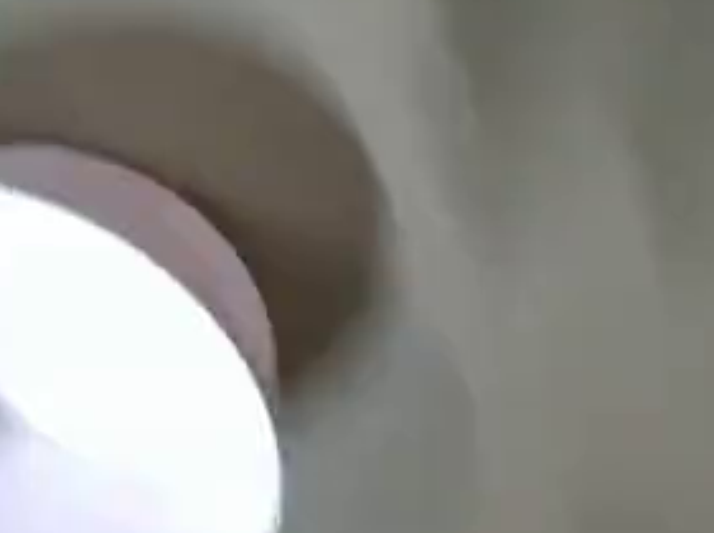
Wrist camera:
distance from camera to the pink bowl at (1, 414) ... 25.3cm
distance from camera to the point at (245, 217) ... 22.3cm
distance from camera to the point at (57, 290) ... 23.5cm
